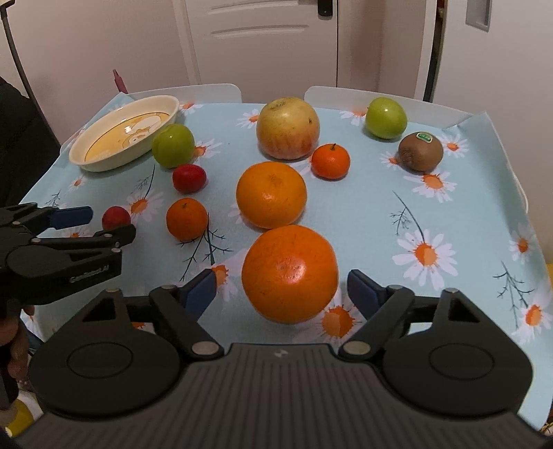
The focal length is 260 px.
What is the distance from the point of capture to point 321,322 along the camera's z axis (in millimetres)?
166

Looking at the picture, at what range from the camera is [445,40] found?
0.891ft

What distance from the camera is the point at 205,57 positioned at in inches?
45.97

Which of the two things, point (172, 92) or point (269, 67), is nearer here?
point (172, 92)

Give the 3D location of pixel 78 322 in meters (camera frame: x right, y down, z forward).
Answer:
(-0.062, 0.033, 0.056)

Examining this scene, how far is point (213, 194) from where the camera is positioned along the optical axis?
10.15 inches

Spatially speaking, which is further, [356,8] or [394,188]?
[356,8]

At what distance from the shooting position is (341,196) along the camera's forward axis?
24.5 cm

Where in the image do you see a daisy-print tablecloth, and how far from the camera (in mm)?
[467,207], 222 mm

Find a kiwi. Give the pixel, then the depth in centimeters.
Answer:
(421, 151), 24.1 centimeters

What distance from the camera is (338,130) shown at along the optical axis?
1.067ft

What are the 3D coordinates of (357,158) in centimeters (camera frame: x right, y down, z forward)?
(8.9, -6.4, 28.3)

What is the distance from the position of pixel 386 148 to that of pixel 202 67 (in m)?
1.30

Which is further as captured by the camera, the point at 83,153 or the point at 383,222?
the point at 83,153

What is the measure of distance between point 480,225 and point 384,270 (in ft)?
0.42

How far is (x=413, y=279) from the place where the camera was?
179mm

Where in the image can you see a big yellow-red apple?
[288,128]

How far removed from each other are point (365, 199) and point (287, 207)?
8.9 centimetres

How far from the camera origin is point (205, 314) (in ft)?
0.57

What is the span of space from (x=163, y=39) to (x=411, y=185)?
1333 mm
